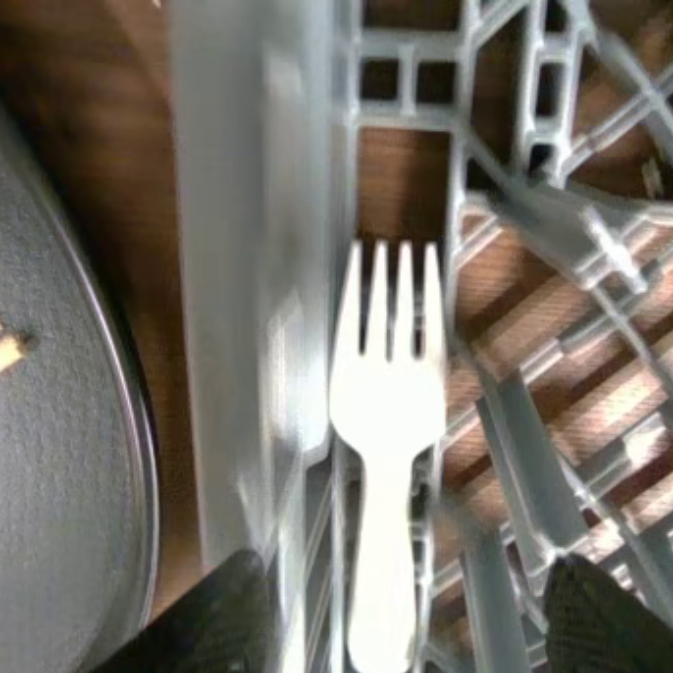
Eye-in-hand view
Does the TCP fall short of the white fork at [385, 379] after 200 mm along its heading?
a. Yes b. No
b
